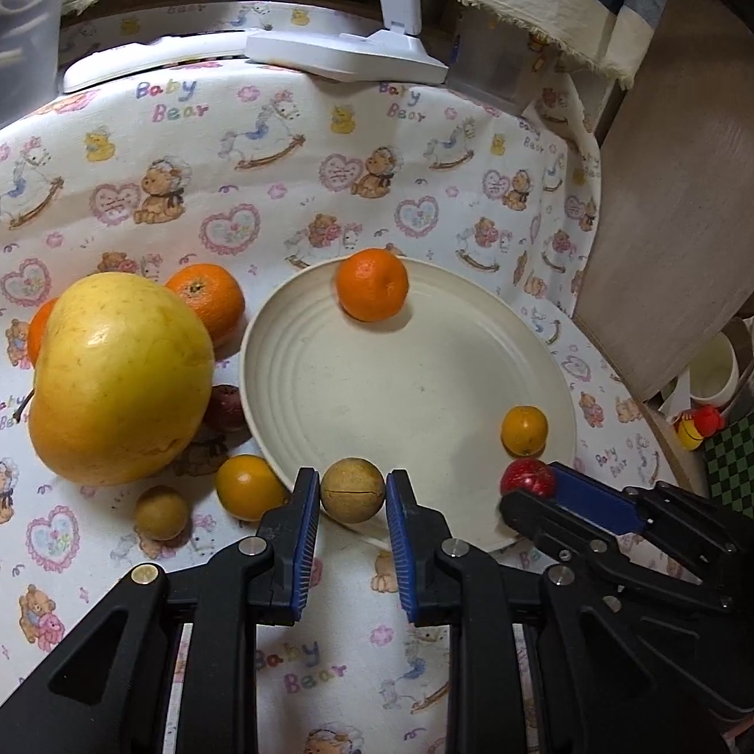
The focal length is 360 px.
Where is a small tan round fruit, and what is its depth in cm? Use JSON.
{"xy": [351, 490], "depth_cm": 11.5}
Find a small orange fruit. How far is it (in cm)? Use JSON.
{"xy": [249, 486], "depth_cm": 13.4}
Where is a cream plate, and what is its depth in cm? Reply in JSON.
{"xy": [408, 406], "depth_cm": 19.6}
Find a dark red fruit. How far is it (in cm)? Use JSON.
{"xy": [226, 406], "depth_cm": 15.7}
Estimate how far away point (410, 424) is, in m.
0.190
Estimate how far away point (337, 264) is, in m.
0.220
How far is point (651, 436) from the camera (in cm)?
24.2
